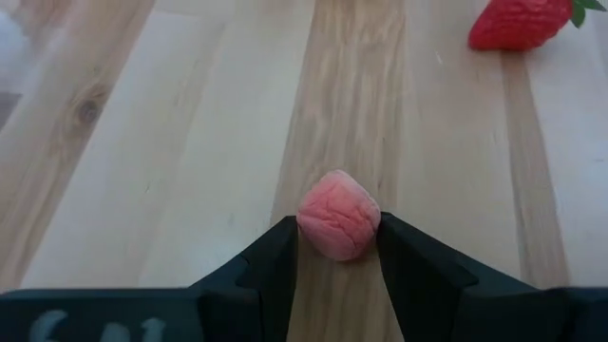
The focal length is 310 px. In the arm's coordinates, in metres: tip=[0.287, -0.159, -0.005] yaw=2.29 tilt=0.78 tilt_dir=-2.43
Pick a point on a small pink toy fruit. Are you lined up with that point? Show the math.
Small pink toy fruit: pixel (338, 214)
Going straight down, the gripper lands at: (335, 228)
Error right in the image ≈ 0.000 m
Error up in the image ≈ 0.003 m
Image right, in the arm's axes = (cos(yaw), sin(yaw)) = (cos(2.29), sin(2.29)) = (-0.659, 0.752)
Image up, in the arm's axes = (-sin(yaw), cos(yaw)) = (-0.752, -0.659)
Move = error right × image right + error up × image up = 0.000 × (-0.659, 0.752) + 0.003 × (-0.752, -0.659) = (-0.002, -0.002) m
New position = tip + move = (0.287, -0.159) + (-0.002, -0.002) = (0.285, -0.161) m
Distance to move = √((-0.002)² + (-0.002)²) = 0.003 m
Lined up (within 0.02 m)? 0.003 < 0.02, so yes
